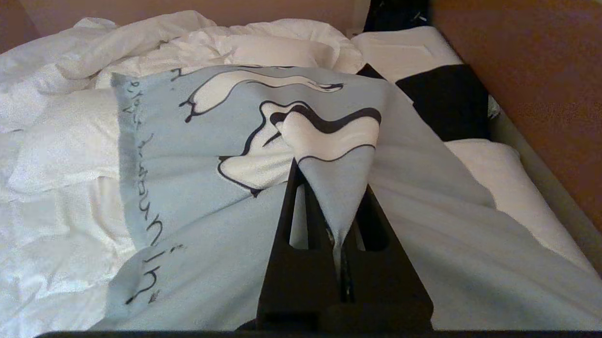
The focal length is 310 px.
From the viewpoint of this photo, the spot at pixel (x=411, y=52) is 1.272 m away.
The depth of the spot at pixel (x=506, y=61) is 0.873 m.
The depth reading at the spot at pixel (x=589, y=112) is 0.617 m.
